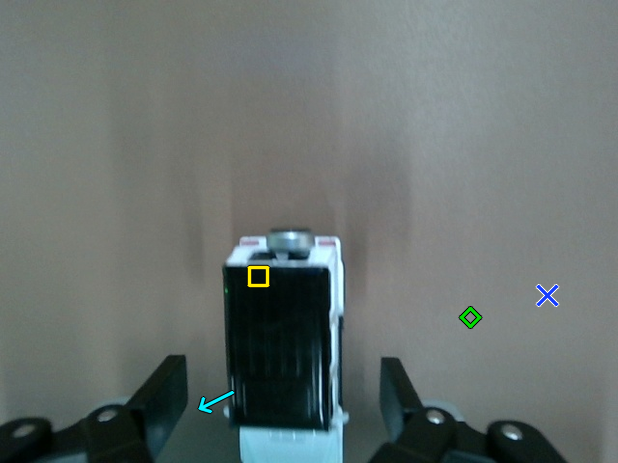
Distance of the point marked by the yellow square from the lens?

Approx. 5.0 inches.

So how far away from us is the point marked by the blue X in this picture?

Approx. 5.6 inches.

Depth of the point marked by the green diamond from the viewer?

Approx. 5.8 inches.

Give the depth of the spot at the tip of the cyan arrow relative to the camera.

Approx. 6.4 inches.

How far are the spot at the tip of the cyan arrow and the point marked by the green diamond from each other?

Approx. 4.8 inches.

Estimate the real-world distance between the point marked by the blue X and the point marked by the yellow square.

Approx. 4.4 inches.

